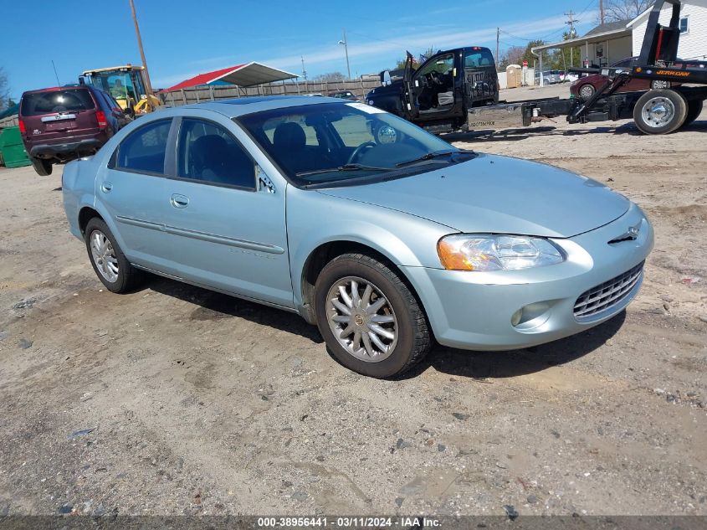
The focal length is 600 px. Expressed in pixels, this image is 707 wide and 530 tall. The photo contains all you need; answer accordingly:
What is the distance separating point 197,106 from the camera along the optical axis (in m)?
4.39

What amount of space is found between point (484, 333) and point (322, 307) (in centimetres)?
101

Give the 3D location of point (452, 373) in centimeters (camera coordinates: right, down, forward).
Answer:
(57, 63, 342)

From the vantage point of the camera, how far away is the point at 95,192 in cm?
509

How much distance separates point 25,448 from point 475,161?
3246mm

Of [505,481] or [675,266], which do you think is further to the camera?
[675,266]

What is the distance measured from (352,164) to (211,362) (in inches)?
62.9

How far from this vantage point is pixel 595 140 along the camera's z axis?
41.4ft

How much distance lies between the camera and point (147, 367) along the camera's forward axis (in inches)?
155

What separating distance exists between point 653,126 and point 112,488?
12.5m

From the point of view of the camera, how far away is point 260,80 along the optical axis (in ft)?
115

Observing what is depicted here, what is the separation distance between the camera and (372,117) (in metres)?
4.56

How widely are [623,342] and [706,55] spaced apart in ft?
118

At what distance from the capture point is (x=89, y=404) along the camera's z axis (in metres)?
3.54

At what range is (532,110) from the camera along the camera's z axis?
14445 mm

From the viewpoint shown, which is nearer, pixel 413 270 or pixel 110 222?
pixel 413 270

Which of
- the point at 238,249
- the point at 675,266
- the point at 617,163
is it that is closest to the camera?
the point at 238,249

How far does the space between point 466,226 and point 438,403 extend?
94 cm

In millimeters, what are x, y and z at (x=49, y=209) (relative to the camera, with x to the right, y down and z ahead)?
(-5388, -980, 10562)

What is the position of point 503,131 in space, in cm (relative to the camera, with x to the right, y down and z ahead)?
(426, -381, 1695)

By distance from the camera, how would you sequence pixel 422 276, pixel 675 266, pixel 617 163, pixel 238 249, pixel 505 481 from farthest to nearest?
pixel 617 163, pixel 675 266, pixel 238 249, pixel 422 276, pixel 505 481

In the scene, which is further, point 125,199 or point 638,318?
point 125,199

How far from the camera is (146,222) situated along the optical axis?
4555 mm
